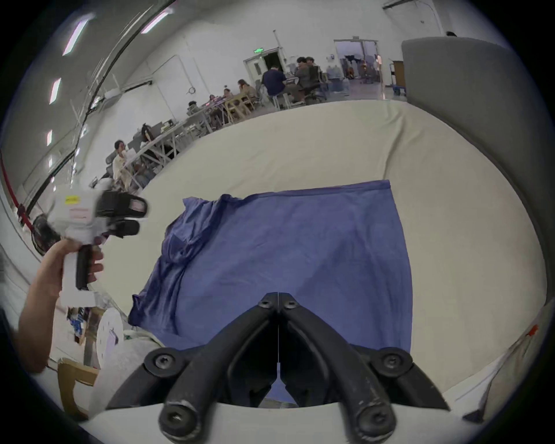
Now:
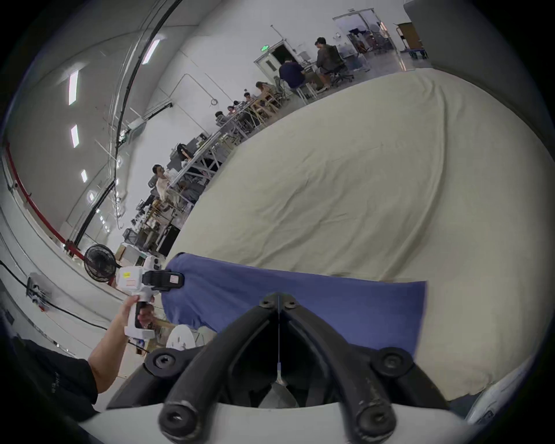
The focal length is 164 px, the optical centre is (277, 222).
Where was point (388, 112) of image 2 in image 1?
[343, 128]
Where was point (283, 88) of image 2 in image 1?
[261, 93]
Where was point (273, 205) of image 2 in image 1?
[210, 196]
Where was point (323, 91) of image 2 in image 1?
[297, 104]
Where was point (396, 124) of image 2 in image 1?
[346, 139]
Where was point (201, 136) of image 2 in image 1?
[169, 122]
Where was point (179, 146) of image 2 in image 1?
[144, 126]
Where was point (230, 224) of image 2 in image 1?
[169, 210]
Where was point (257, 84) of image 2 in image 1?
[240, 82]
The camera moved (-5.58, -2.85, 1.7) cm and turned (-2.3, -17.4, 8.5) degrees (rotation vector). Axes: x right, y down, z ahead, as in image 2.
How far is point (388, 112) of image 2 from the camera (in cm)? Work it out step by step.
Match in image 1: (343, 128)
Lens distortion: too large to triangulate
Depth ≈ 42.5 cm
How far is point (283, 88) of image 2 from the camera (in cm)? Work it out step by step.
Match in image 1: (261, 93)
Lens distortion: too large to triangulate
Depth ≈ 447.2 cm
